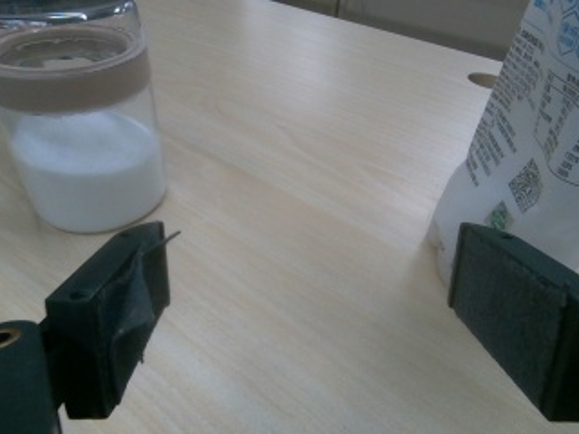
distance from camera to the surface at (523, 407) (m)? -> Estimated at 0.167 m.
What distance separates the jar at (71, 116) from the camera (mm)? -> About 172 mm from the camera.
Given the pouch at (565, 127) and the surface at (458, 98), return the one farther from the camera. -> Probably the surface at (458, 98).
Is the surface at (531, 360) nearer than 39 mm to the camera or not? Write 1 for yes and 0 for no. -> 0
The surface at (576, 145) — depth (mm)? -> Depth: 134 mm.
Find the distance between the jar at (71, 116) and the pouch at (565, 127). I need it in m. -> Around 0.197 m.
